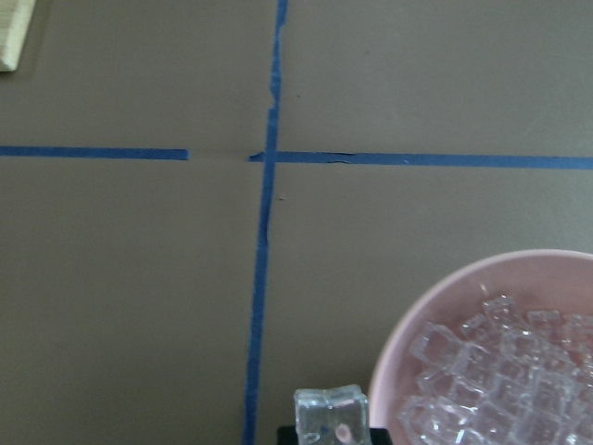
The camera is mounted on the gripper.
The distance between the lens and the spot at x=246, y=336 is 13.0 inches.
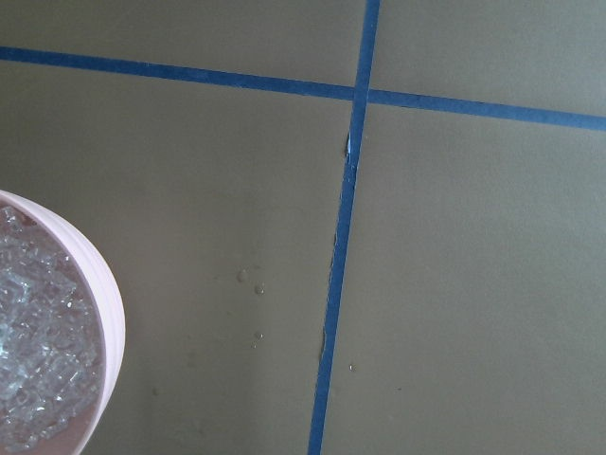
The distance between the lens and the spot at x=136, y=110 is 13.1 inches.
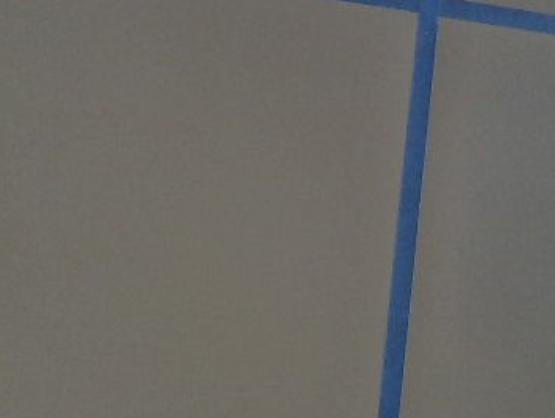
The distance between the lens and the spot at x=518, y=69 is 14.2 inches.
